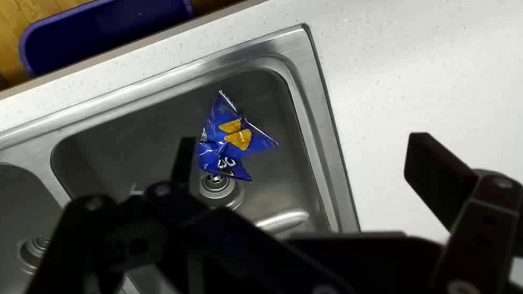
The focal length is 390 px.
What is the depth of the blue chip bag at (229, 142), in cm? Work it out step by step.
Actual size ≈ 11.4 cm
Endpoints: (209, 172), (246, 119)
Size in pixels = √((246 - 209)² + (172 - 119)²) = 65 px
Depth = focal length × actual size / size in pixels = 390 × 11.4 / 65 = 68.4 cm
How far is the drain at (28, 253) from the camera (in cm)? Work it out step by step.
Actual size ≈ 7.0 cm
Endpoints: (21, 269), (36, 237)
Size in pixels = √((36 - 21)² + (269 - 237)²) = 35 px
Depth = focal length × actual size / size in pixels = 390 × 7.0 / 35 = 78.0 cm
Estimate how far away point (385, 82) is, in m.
0.553
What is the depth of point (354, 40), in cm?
51.7
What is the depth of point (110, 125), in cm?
66.8
